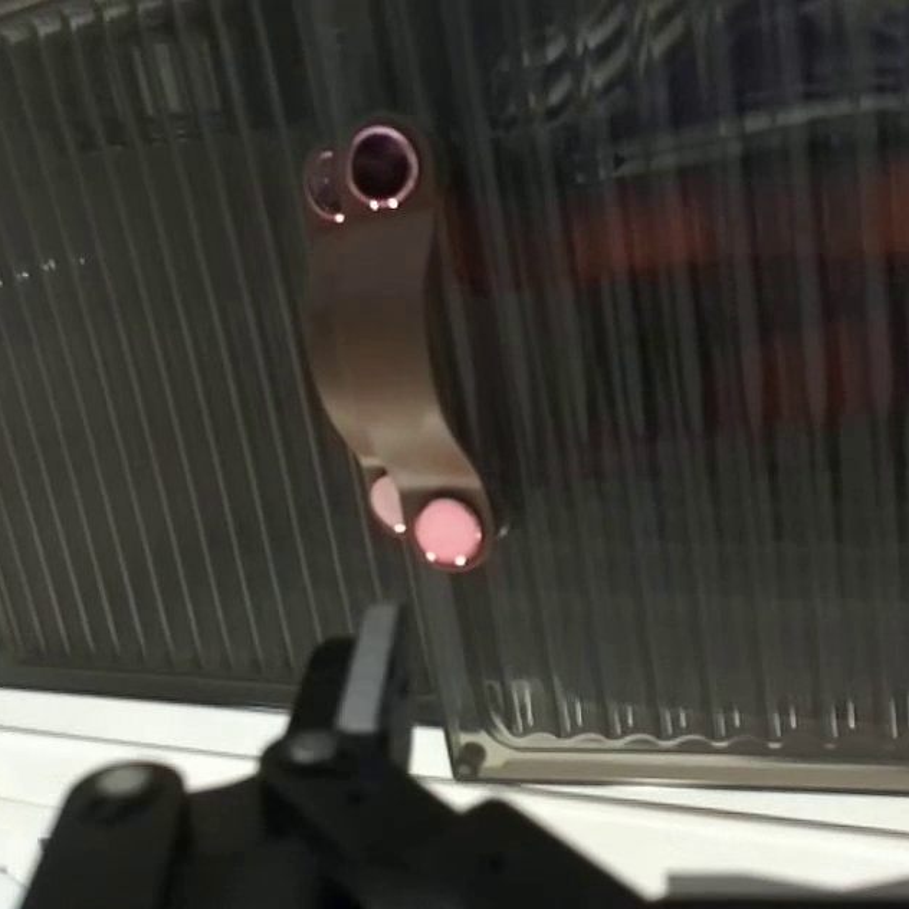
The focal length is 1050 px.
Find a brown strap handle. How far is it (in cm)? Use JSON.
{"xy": [374, 344], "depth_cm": 24.0}
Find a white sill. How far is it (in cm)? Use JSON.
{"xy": [153, 725], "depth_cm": 33.4}
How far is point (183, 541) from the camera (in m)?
0.31
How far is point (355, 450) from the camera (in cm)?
25.5
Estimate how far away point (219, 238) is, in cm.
26.8
